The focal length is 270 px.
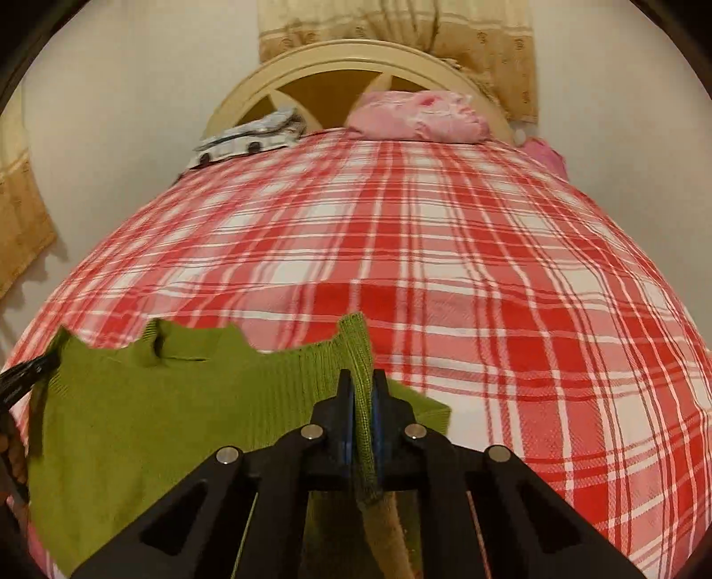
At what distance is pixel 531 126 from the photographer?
3.459ft

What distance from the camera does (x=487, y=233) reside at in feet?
1.082

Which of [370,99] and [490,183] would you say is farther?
[370,99]

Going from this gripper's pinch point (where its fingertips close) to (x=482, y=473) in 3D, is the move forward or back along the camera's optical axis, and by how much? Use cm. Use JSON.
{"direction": "back", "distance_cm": 7.2}

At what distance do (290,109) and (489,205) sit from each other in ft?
4.169

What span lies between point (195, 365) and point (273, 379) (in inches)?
3.39

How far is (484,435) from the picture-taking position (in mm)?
150

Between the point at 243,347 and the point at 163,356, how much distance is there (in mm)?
93

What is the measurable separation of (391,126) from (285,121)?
0.579m

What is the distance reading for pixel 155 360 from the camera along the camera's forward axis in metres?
0.206

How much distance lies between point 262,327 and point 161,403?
118mm

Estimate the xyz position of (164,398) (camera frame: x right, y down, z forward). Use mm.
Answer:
(-164, 78, 180)

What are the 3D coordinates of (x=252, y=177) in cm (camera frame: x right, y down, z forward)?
(-29.7, -36.5, 67.3)

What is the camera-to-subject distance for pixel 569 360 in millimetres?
173

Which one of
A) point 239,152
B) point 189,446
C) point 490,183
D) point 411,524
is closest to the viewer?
point 411,524

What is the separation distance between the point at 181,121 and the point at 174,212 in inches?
53.25

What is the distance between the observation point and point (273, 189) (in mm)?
549

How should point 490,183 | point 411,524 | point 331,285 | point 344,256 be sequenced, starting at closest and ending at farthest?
point 411,524 < point 331,285 < point 344,256 < point 490,183

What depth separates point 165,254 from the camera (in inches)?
15.69

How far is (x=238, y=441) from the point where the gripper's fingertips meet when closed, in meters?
0.095

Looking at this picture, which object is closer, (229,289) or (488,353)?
(488,353)

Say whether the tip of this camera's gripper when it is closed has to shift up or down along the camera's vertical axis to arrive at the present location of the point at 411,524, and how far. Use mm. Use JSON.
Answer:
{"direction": "down", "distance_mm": 70}

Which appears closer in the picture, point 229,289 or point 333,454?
point 333,454

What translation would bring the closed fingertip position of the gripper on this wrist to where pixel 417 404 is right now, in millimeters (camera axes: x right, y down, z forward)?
(37, 25, 32)

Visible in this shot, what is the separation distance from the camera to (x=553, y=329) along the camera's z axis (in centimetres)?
19.6

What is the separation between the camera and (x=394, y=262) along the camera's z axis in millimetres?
294

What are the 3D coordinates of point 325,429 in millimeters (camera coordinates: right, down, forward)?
(-10, 36, 75)
